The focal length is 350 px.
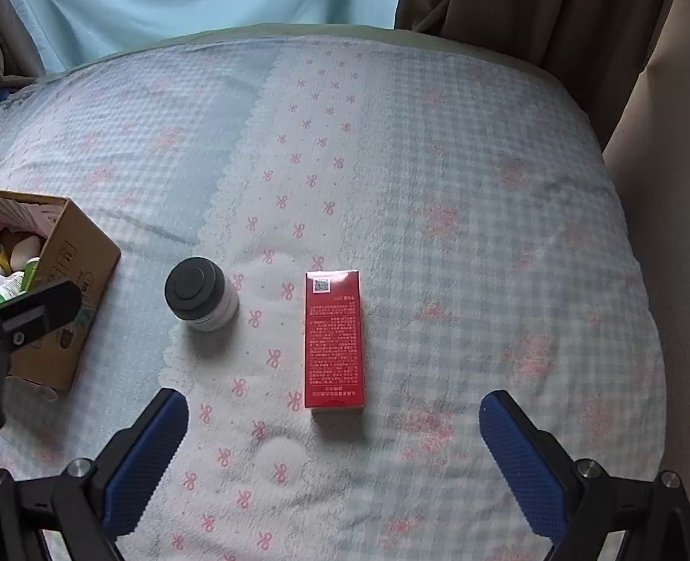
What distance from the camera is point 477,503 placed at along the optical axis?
0.209 metres

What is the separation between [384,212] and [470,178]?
0.105 metres

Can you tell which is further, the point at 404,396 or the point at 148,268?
the point at 148,268

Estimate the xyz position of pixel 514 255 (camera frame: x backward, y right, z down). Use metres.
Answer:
(-0.298, 0.159, -0.025)

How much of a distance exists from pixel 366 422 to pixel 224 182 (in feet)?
0.888

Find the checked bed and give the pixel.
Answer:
(472, 192)

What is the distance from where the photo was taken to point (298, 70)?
0.426 m

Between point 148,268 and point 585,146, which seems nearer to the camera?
point 148,268

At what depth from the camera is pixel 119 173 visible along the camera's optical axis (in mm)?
359

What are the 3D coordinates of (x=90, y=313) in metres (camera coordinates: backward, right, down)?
(-0.274, -0.250, 0.030)

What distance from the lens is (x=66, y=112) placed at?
0.453 meters

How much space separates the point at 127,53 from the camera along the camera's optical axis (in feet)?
1.675

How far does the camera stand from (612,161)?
496mm

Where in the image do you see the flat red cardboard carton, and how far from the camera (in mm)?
[335,340], 233 mm

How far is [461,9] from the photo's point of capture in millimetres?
440

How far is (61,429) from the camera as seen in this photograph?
0.752ft

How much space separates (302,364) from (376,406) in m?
0.066

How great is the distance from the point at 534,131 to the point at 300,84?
1.031ft
